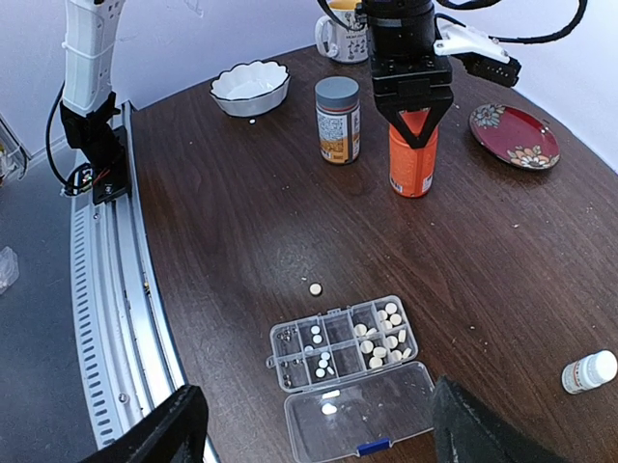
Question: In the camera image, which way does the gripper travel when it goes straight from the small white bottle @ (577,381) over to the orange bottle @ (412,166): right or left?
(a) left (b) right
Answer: (a) left

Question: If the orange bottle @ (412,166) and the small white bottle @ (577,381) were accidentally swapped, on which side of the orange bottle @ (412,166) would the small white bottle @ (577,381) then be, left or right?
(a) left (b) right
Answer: (a) left

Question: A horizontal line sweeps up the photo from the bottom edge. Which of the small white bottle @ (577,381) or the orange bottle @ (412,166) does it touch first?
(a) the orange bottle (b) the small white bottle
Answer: (b) the small white bottle

